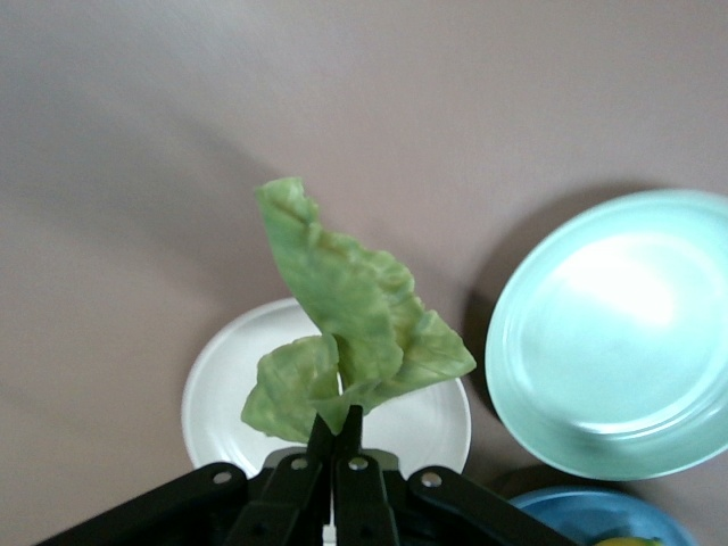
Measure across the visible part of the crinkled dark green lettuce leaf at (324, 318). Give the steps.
True size ≈ 8.1 cm
Endpoints: (263, 185), (368, 411)
Size in pixels = √((368 − 263)² + (411 − 185)²) = 249 px
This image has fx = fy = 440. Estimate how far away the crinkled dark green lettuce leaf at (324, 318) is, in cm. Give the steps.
Distance = focal length × true size ÷ size in pixels = 440 × 8.1 ÷ 249 = 14.3 cm
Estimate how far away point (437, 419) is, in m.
0.31
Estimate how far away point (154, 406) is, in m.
0.33
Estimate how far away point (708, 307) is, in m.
0.28
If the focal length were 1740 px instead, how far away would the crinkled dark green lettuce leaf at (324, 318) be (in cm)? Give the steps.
Distance = focal length × true size ÷ size in pixels = 1740 × 8.1 ÷ 249 = 56.6 cm
